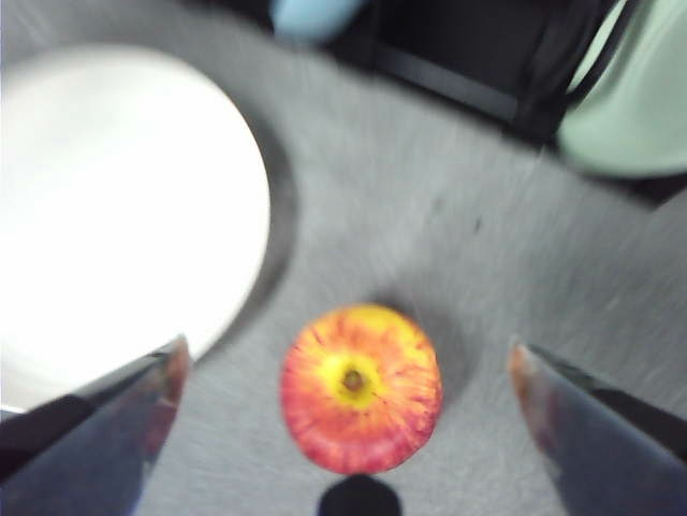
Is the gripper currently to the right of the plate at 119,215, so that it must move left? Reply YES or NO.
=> YES
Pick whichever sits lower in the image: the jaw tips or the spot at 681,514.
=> The spot at 681,514 is lower in the image.
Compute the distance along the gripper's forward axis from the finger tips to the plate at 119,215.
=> The plate at 119,215: 15 centimetres.
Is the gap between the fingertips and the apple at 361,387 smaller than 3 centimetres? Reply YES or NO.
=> NO
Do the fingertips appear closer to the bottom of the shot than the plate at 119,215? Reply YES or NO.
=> YES.
